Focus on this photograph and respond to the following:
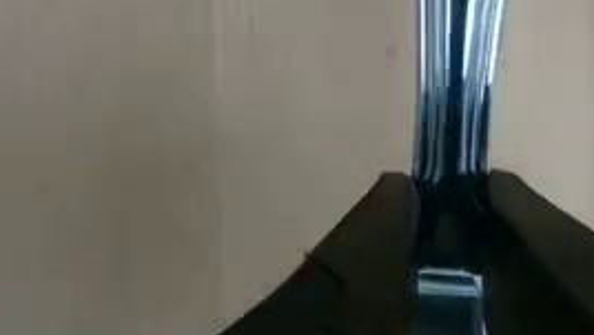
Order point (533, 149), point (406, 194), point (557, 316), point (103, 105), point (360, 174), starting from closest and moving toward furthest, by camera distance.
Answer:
point (557, 316), point (406, 194), point (103, 105), point (360, 174), point (533, 149)

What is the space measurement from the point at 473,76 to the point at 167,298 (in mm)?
67

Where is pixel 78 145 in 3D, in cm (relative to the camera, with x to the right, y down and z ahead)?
(-3.5, -0.4, 11.9)

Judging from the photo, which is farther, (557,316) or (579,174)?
(579,174)

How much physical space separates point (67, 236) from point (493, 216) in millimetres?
68

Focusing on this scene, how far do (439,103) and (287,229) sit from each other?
0.05 meters

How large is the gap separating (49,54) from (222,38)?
0.03 meters

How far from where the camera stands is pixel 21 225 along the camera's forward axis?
0.381 ft

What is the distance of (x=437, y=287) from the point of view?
0.324 feet

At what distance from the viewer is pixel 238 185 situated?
0.436 ft

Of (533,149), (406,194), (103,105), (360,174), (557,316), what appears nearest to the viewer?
(557,316)

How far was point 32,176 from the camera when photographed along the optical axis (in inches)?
4.57

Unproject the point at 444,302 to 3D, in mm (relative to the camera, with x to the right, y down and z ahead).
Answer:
(20, 18, 99)

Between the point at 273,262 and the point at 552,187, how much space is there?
77 mm

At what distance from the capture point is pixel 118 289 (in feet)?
0.41

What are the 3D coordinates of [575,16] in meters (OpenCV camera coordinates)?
(0.070, -0.037, 0.171)

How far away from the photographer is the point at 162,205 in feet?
0.41

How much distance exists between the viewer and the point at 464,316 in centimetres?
9.9

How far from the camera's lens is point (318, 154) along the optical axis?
0.460 ft

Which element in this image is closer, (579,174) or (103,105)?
(103,105)

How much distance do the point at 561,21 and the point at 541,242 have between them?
10.7cm

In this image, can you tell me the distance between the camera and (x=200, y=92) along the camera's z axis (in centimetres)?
12.7

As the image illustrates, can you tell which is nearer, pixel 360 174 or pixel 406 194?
pixel 406 194
